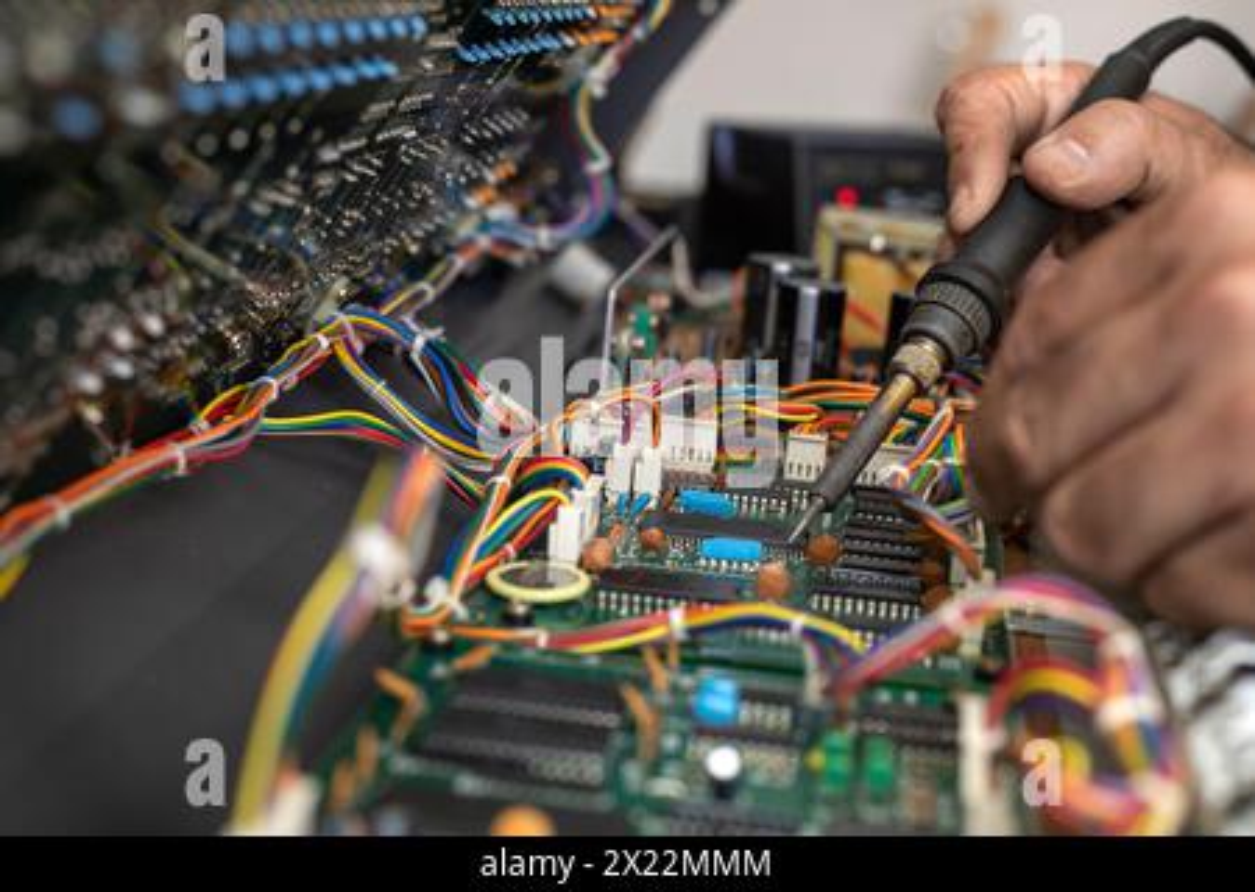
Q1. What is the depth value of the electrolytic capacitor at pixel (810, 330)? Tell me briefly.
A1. 59.2 centimetres, roughly.

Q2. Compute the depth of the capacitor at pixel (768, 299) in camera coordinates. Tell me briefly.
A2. 62.0 centimetres from the camera.

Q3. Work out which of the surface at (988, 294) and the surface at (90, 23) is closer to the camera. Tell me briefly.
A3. The surface at (90, 23), I think.

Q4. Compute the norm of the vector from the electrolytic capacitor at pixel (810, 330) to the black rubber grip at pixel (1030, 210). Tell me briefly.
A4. approx 9.0 centimetres

